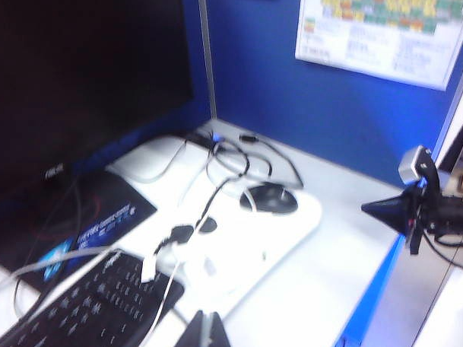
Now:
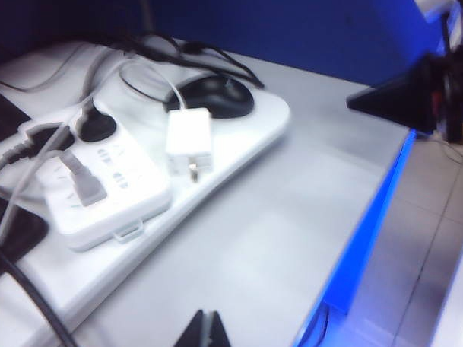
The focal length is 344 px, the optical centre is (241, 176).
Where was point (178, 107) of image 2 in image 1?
[250, 209]
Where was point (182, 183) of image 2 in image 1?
[257, 262]
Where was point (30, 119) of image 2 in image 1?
[156, 209]
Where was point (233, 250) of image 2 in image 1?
[285, 303]
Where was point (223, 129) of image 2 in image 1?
[278, 221]
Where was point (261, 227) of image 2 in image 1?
[302, 288]
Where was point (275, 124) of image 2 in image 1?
[312, 218]
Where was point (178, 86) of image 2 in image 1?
[248, 188]
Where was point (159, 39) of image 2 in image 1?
[221, 125]
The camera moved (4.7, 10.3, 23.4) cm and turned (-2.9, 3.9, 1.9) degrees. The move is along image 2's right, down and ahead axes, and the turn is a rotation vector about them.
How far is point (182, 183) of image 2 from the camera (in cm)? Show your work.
Match in image 1: (257, 262)
Lens distortion: small
Corrected for the turn = (257, 262) rotated by (2.9, -3.9, -1.9) degrees = (236, 243)
Parallax in y = 243 - 183 = 60 px
Pixels from centre = 243 - 176 = 67 px
Depth = (focal length * move down - pixels from centre * move ahead) / parallax = (344 * 10.3 - 67 * 23.4) / 60 = (3543.2 - 1567.8) / 60 = 1975.4 / 60 = 32.9 cm
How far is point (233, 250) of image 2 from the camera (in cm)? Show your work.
Match in image 1: (285, 303)
Lens distortion: small
Corrected for the turn = (285, 303) rotated by (2.9, -3.9, -1.9) degrees = (265, 282)
Parallax in x = 265 - 233 = 32 px
Pixels from centre = 265 - 241 = 24 px
Depth = (focal length * move right - pixels from centre * move ahead) / parallax = (344 * 4.7 - 24 * 23.4) / 32 = (1616.8 - 561.6) / 32 = 1055.2 / 32 = 33.0 cm
